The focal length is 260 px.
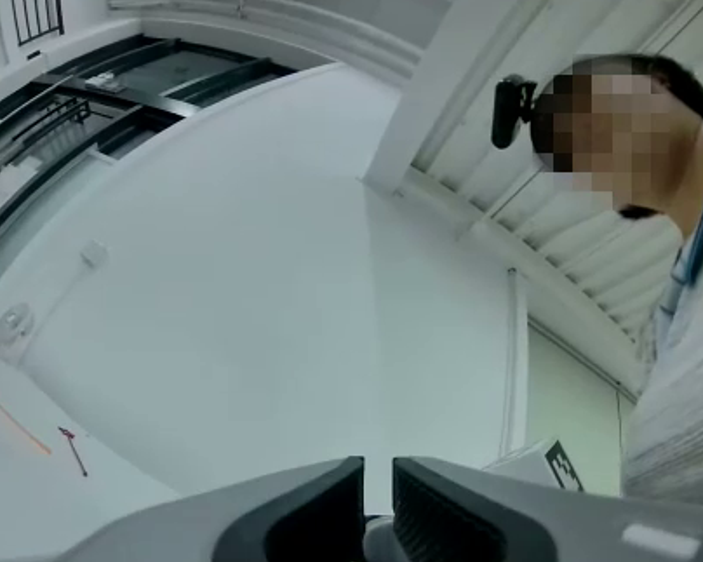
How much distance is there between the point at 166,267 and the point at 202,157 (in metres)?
0.703

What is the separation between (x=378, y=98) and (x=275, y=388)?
2743mm

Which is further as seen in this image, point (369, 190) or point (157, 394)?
point (369, 190)

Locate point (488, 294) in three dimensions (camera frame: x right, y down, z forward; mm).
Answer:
(806, 63, 1438)

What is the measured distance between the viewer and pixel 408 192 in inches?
63.09

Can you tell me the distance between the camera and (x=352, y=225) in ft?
4.403

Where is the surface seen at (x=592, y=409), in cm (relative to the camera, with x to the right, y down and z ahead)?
(202.6, 100.4, 150.4)

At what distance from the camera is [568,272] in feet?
5.529

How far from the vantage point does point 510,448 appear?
36.27 inches

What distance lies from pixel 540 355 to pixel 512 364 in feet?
2.134

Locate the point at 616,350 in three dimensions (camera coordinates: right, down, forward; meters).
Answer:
(2.387, 0.522, 1.640)

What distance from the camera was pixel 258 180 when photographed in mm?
1318

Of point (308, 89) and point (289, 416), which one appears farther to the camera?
point (308, 89)

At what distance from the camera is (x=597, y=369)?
1.781m

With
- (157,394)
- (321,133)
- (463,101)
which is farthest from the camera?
(321,133)

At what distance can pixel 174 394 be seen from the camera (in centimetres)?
71.8

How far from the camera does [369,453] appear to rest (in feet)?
2.577

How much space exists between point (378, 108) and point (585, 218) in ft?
6.321

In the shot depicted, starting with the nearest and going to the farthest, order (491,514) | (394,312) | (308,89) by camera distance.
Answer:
(491,514) < (394,312) < (308,89)

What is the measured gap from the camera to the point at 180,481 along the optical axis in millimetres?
577

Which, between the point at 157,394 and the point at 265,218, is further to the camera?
the point at 265,218

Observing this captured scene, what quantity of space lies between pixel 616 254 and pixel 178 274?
2.597 m

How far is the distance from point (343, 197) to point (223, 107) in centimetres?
113.4
